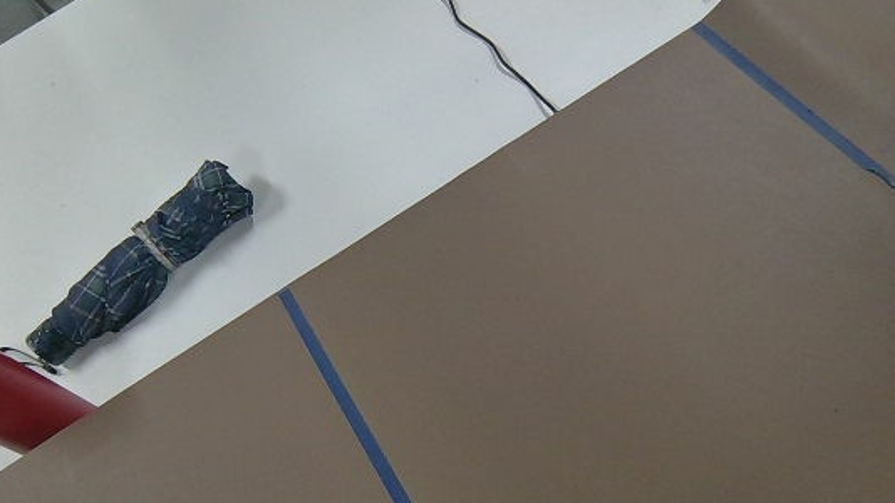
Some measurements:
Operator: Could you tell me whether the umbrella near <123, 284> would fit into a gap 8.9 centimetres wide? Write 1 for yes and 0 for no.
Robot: 1
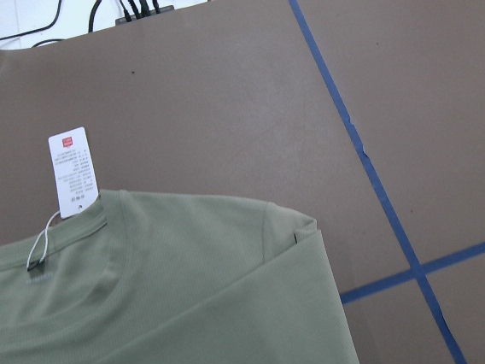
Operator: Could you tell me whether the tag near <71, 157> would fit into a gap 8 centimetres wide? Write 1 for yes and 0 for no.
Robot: 1
